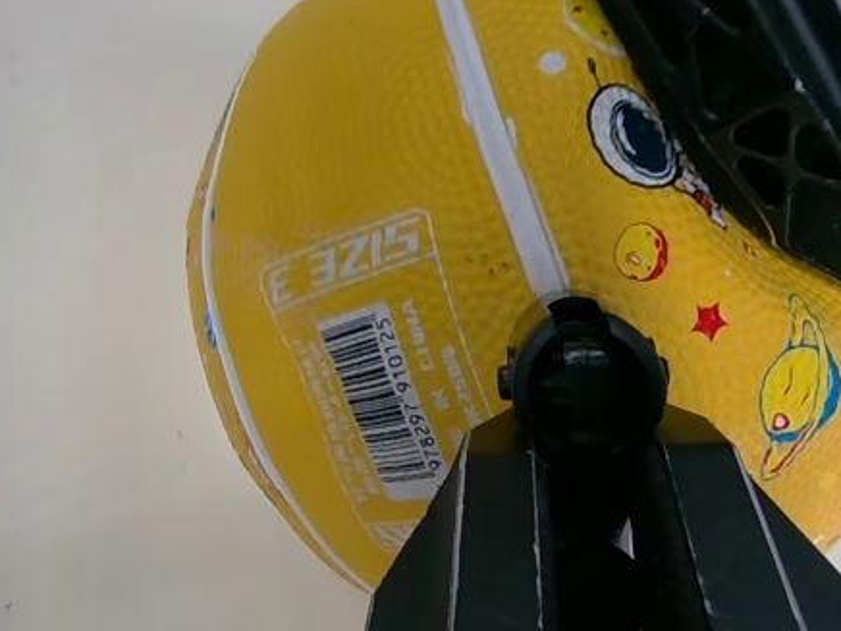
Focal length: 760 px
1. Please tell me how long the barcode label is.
2.8 centimeters
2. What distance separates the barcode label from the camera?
10.6 centimeters
